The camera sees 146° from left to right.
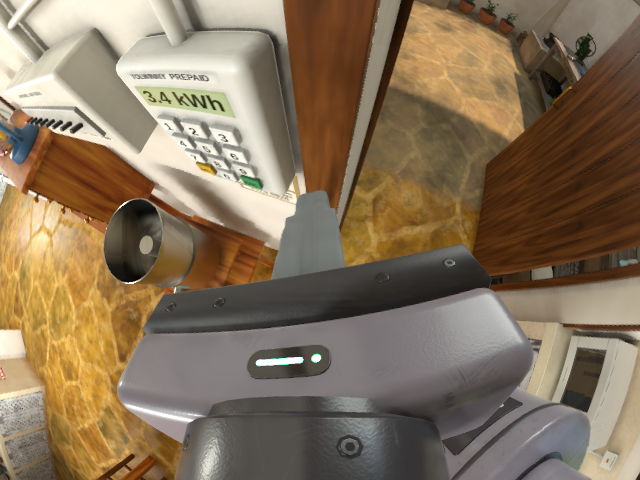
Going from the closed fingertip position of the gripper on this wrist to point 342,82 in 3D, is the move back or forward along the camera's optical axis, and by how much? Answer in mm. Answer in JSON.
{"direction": "back", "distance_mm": 28}

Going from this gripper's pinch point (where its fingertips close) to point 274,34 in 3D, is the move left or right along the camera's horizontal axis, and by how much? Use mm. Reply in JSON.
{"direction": "left", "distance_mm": 30}

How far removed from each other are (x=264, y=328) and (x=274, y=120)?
0.199m

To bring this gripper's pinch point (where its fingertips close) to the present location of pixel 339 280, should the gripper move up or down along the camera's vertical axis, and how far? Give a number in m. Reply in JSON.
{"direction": "down", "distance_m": 0.036}

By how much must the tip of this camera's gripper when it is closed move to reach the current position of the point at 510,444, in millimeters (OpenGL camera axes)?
(263, -303, -5)

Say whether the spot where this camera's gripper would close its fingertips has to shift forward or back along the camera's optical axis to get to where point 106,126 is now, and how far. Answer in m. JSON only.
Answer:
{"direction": "forward", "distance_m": 0.035}

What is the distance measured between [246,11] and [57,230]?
3147 millimetres

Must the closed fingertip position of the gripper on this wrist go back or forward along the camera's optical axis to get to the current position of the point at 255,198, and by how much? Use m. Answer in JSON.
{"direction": "forward", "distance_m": 0.418}

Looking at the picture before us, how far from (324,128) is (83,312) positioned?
2.588 m

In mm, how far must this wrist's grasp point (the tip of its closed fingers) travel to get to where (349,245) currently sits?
1447

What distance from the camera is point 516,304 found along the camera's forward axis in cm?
101.8

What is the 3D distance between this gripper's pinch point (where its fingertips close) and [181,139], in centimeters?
18.9

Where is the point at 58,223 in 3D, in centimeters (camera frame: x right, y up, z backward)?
(-281.6, 17.8, -165.6)

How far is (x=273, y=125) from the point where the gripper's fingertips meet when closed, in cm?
9.4

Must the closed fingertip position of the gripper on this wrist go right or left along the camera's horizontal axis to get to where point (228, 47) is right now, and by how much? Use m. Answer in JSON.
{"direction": "left", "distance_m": 0.059}

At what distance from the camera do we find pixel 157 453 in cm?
124.7

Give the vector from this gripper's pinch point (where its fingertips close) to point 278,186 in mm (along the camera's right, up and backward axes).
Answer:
(-50, 45, -136)

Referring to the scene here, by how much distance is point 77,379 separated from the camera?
1338 mm

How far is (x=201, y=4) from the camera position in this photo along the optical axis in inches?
4.55

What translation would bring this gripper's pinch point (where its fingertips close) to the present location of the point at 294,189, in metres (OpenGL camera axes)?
(-0.042, 0.067, -0.264)
